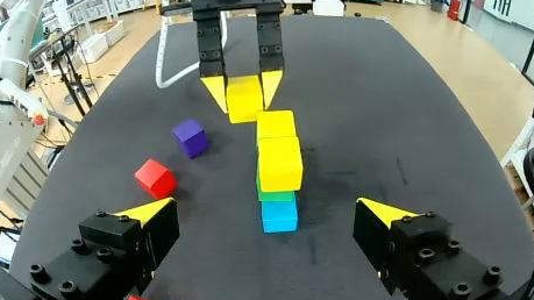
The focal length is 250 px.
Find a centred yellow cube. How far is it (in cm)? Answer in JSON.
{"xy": [282, 168], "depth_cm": 16.7}
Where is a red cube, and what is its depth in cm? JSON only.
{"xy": [155, 177], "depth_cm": 22.9}
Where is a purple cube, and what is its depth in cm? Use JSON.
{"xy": [191, 135], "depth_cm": 27.4}
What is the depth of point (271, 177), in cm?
16.8
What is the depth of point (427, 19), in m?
2.924
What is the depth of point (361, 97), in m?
0.368
